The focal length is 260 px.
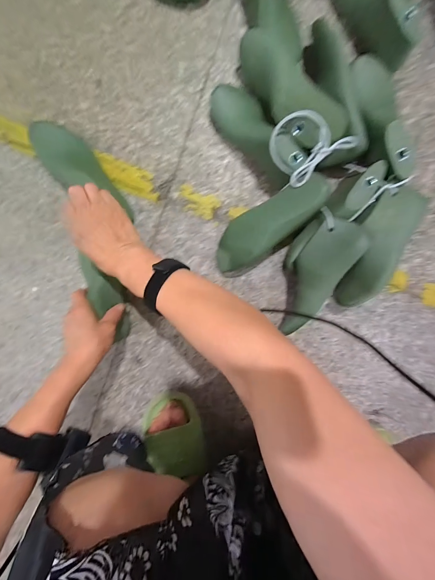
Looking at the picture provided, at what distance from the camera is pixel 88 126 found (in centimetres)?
42.7

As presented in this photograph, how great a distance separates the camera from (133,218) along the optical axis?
1.456 ft

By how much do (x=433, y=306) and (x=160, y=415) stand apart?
53.8 centimetres

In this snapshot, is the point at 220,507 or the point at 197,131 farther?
the point at 197,131

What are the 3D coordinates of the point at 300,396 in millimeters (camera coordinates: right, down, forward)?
(57, 73, 177)

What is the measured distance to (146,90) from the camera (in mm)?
422

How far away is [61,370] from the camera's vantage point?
1.039 ft

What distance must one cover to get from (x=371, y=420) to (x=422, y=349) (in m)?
0.168

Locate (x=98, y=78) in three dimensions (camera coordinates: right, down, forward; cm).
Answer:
(-19.3, -34.3, 41.9)

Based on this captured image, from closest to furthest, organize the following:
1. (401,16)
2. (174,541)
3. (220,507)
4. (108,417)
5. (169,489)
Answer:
(174,541) < (169,489) < (220,507) < (401,16) < (108,417)

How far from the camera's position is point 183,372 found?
19.00 inches

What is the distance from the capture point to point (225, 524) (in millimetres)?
250

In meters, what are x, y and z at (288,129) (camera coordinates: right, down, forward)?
(0.097, -0.221, 0.357)

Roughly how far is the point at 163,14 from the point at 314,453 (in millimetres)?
612

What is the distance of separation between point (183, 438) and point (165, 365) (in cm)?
12.9

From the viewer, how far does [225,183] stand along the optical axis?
440 mm

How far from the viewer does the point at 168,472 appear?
1.439 ft

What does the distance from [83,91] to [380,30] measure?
465 millimetres

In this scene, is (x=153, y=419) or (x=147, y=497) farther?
(x=153, y=419)

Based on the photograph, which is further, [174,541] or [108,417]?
[108,417]

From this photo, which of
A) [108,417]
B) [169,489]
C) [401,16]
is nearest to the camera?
[169,489]

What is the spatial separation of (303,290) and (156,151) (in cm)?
33.4

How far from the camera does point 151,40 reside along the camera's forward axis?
414 millimetres
